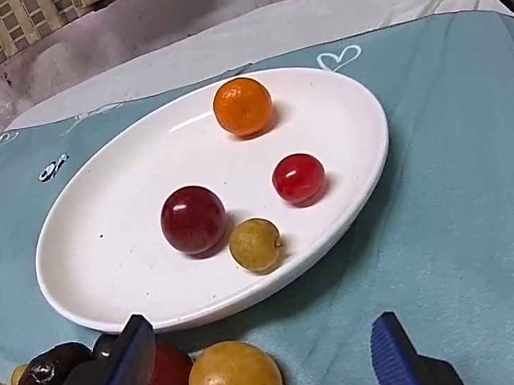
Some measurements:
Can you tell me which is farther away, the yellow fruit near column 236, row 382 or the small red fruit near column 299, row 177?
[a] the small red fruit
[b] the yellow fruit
[a]

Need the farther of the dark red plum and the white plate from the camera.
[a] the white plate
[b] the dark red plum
[a]

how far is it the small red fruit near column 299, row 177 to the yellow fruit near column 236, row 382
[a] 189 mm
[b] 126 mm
[b]

